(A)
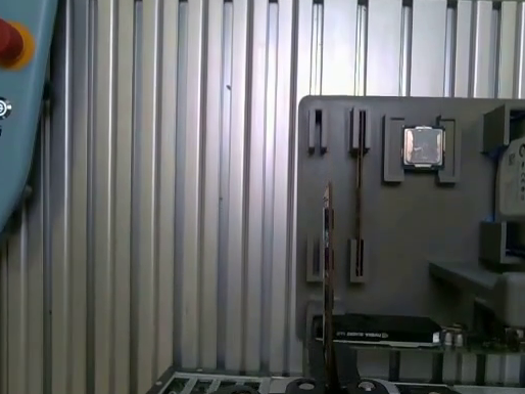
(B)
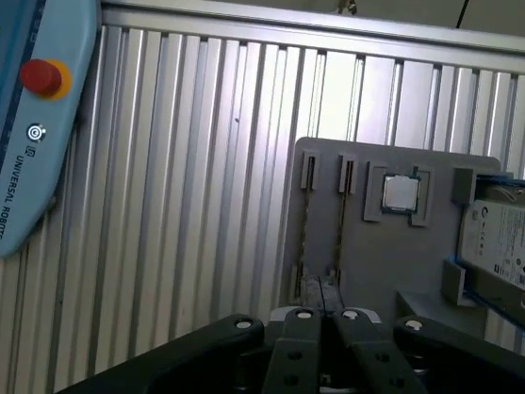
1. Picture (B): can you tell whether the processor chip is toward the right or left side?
Right.
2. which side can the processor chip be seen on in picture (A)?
Right.
